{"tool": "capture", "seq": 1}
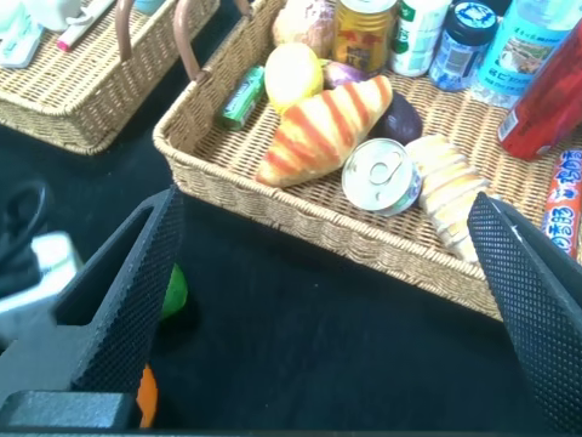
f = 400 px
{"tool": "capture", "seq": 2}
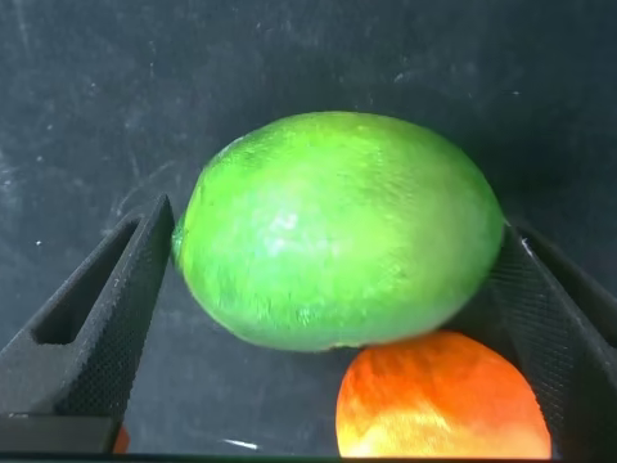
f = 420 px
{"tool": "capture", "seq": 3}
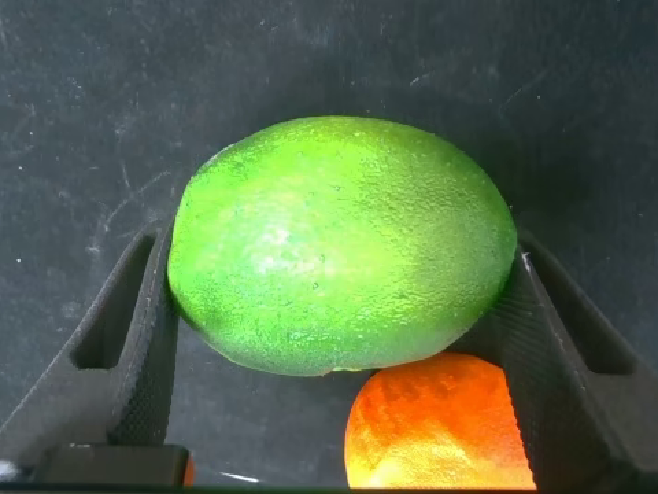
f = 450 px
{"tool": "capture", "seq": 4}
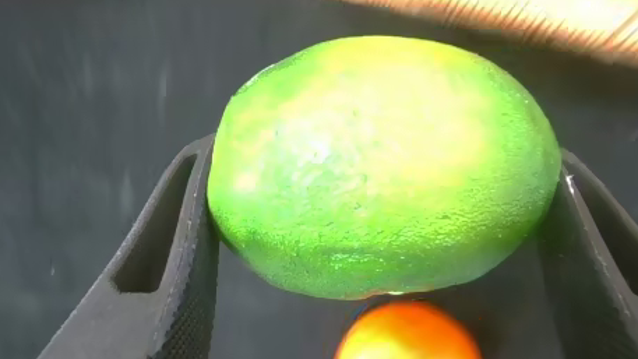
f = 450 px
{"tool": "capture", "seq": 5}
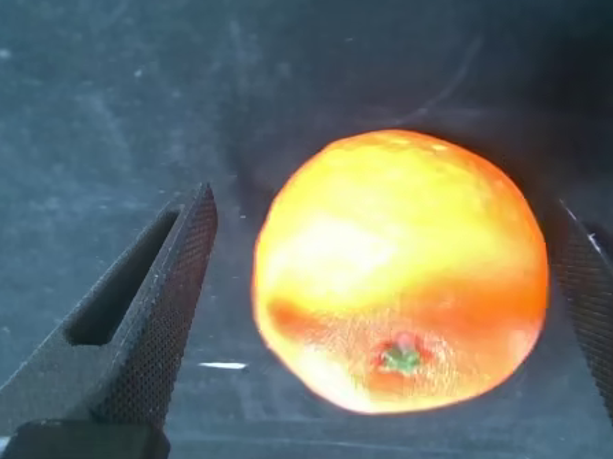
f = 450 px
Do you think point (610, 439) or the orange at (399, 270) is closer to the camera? Out of point (610, 439) and the orange at (399, 270), closest to the camera is the orange at (399, 270).
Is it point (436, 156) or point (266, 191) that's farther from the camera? Seen from the camera, of point (436, 156) and point (266, 191) the further one is point (266, 191).
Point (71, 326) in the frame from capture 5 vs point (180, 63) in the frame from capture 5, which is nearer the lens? When point (71, 326) in the frame from capture 5 and point (180, 63) in the frame from capture 5 are compared by distance to the camera, the closer is point (71, 326) in the frame from capture 5.
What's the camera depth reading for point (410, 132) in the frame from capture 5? Relative to the camera, point (410, 132) in the frame from capture 5 sits at a depth of 10.8 centimeters.
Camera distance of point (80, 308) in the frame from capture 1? Point (80, 308) in the frame from capture 1 sits 8.6 centimeters from the camera.
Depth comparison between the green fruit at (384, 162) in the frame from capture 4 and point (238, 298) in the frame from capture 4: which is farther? Between the green fruit at (384, 162) in the frame from capture 4 and point (238, 298) in the frame from capture 4, the greater distance from the camera belongs to point (238, 298) in the frame from capture 4.
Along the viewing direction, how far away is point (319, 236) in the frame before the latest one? Judging by eye, point (319, 236) in the frame before the latest one is 8.7 centimeters from the camera.
